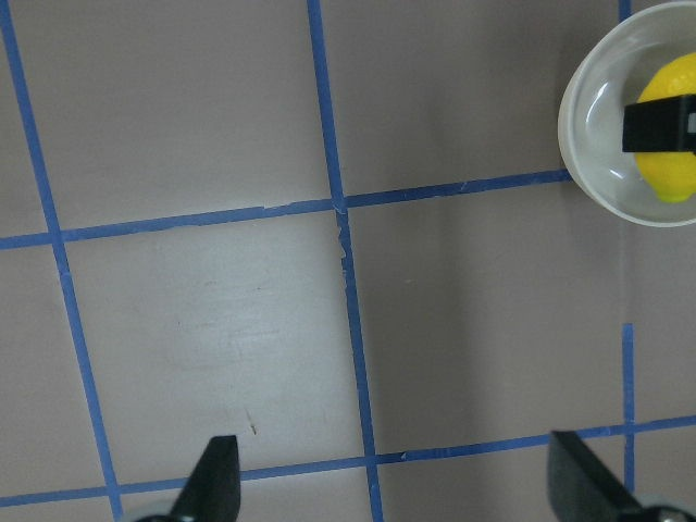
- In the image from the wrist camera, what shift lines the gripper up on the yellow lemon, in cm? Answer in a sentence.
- Move 21.0 cm right and 9.8 cm up.
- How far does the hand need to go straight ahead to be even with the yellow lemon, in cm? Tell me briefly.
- About 20.9 cm.
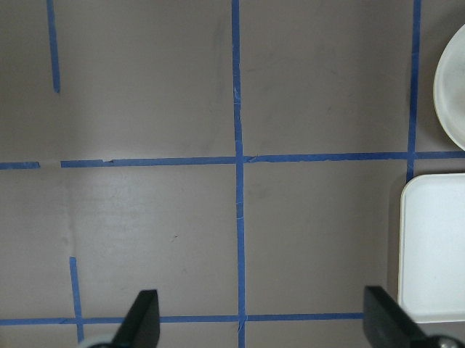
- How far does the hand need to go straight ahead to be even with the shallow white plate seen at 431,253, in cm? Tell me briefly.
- About 31.9 cm.
